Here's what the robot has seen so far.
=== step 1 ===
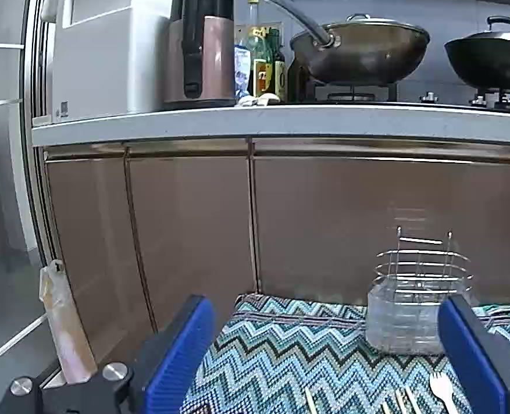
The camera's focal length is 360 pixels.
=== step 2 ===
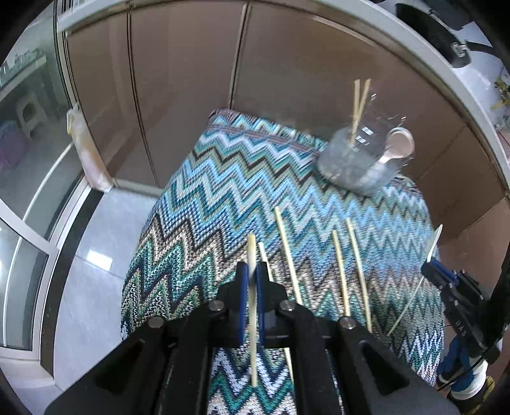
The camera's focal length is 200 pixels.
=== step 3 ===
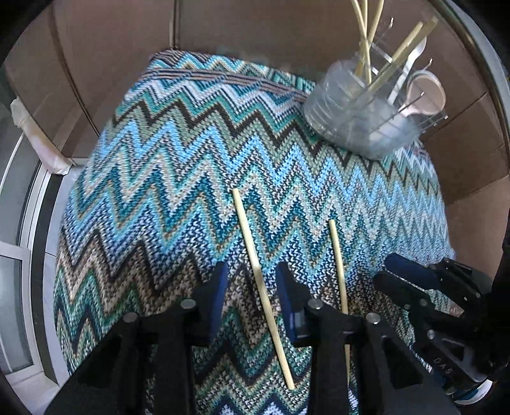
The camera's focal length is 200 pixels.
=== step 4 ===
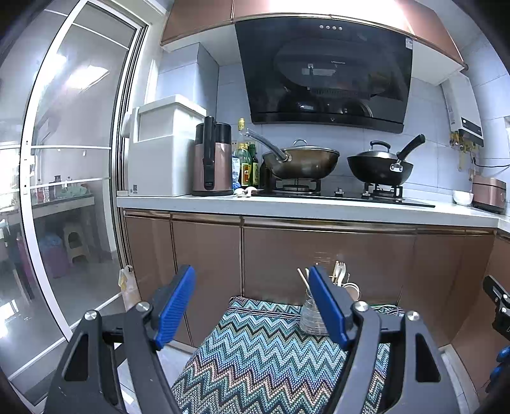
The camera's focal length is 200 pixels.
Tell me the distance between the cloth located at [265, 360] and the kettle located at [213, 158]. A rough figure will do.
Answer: 23 in
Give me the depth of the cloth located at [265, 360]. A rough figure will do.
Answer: 14 in
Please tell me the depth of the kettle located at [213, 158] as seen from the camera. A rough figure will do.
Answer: 23 in
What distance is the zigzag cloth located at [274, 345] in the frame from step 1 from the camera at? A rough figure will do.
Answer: 20 in
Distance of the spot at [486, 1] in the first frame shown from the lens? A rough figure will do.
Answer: 32 in
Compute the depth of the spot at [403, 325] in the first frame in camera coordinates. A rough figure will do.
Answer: 17 in
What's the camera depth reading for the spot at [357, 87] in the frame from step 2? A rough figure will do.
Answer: 11 in
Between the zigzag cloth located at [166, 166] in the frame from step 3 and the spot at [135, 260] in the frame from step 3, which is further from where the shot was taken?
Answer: the zigzag cloth located at [166, 166] in the frame from step 3
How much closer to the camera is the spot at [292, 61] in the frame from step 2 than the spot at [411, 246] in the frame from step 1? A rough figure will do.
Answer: 10 in
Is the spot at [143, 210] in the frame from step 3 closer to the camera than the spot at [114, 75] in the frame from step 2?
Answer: yes
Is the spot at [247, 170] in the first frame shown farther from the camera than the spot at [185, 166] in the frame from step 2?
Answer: yes
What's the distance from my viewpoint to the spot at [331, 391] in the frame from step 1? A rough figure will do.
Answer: 16 in
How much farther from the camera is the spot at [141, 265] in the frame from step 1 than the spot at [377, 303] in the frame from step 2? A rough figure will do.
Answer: 19 in
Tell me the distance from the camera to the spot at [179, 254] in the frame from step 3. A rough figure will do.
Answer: 6 in
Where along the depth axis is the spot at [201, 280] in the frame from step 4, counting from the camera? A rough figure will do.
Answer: 26 in
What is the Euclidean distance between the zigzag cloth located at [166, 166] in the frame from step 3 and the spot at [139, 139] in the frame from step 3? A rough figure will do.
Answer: 2 in
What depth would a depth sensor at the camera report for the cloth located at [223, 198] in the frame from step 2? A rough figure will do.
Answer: 11 in
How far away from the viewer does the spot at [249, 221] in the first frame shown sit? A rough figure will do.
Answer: 24 in
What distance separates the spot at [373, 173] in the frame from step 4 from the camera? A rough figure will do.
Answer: 26 in
